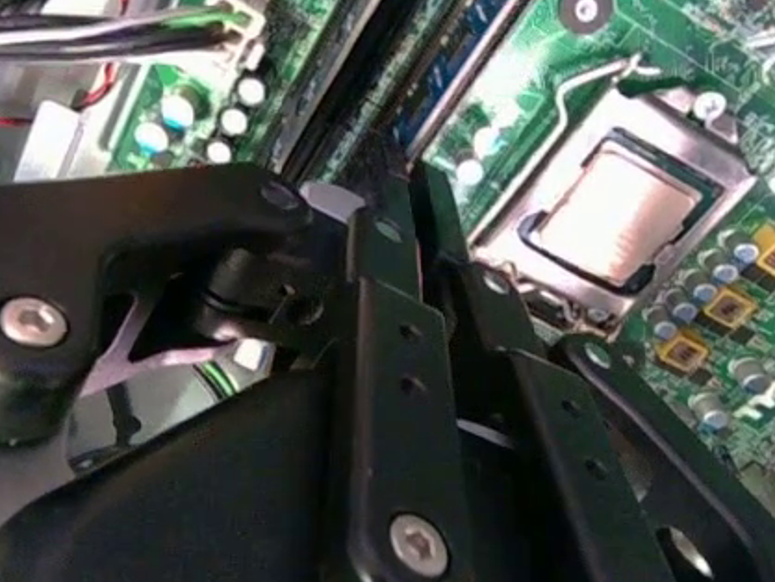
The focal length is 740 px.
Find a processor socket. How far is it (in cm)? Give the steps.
Pixel: (614, 204)
Edge pixels: (534, 291), (690, 120)
Size in pixels = √((690 - 534)² + (291 - 120)²) = 231 px
Physical size ≈ 5.8 cm
Depth = focal length · physical size / size in pixels = 740 · 5.8 / 231 = 18.6 cm
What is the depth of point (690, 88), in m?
0.171
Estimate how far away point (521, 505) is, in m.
0.086
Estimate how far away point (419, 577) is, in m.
0.062
